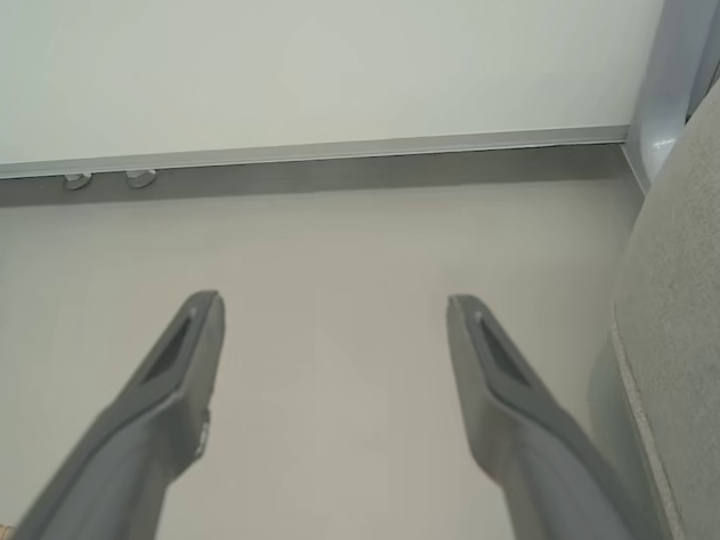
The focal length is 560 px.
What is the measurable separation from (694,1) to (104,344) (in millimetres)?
594

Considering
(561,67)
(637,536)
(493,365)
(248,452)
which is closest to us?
(637,536)

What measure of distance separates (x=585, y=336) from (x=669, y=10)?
0.28 m

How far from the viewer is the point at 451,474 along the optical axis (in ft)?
1.39

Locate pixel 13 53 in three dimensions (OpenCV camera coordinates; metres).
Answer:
(-0.340, -0.213, 0.517)

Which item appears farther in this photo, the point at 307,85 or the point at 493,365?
the point at 307,85

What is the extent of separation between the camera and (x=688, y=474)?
26.4cm

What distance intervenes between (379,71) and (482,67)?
3.68 inches

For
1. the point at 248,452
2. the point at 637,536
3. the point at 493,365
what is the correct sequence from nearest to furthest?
the point at 637,536 < the point at 493,365 < the point at 248,452

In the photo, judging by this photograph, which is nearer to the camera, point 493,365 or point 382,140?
point 493,365

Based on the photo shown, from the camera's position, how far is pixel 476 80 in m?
0.53

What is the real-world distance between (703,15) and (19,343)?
0.68 metres

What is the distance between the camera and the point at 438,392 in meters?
0.47

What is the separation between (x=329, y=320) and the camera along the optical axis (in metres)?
0.53

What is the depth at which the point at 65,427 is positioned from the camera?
47.3 centimetres

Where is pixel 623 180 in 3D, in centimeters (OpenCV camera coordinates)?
(28.4, -9.6, 62.8)

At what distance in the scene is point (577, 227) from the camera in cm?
58.4

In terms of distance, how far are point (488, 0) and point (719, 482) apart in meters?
0.40

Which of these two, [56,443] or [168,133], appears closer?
[56,443]

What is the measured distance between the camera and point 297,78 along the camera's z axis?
1.743 ft

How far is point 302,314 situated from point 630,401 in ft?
0.97

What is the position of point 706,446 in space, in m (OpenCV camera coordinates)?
(0.145, 0.074, 0.246)

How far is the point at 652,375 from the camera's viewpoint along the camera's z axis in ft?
1.00
